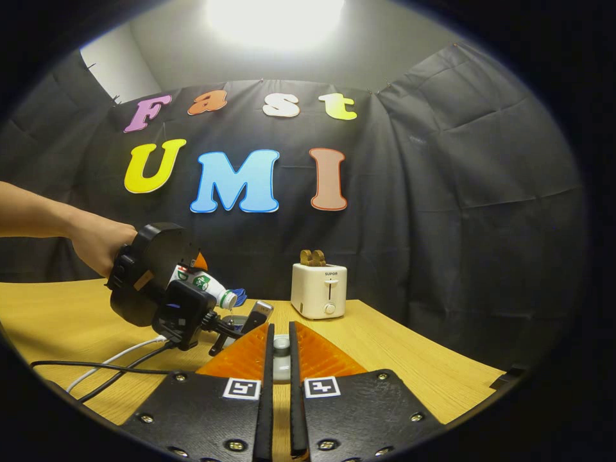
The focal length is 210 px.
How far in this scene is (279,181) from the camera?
2.608 feet

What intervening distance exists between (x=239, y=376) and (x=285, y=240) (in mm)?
711

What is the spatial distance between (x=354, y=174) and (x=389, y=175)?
0.15 meters

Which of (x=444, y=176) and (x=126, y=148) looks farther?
(x=126, y=148)

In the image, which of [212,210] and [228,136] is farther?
[228,136]

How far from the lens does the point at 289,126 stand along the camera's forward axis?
2.851 ft

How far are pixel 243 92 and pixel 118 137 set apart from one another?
87.1 cm

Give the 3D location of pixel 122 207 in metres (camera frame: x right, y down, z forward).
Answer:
(-0.858, -0.137, 0.658)

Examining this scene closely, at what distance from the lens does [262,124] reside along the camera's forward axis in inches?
33.84

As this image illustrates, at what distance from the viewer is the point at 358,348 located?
330mm

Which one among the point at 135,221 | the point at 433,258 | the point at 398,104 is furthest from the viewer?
the point at 398,104

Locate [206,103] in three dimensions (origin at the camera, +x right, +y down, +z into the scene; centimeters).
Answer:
(-55.6, -87.0, 86.8)

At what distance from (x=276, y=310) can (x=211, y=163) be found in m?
0.72

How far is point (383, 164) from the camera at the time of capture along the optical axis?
2.700 ft

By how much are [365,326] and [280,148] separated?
825 millimetres

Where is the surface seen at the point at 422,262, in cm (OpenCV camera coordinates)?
(40.6, 12.0, 62.7)

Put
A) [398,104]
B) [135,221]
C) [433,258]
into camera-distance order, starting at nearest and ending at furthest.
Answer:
[433,258] < [135,221] < [398,104]

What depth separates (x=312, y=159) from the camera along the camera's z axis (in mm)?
833

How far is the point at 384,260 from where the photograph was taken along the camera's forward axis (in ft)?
2.43

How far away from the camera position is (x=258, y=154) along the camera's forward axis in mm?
811

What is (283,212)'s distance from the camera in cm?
77.9

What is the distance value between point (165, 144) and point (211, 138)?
255mm

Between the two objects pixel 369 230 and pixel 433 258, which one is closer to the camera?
pixel 433 258
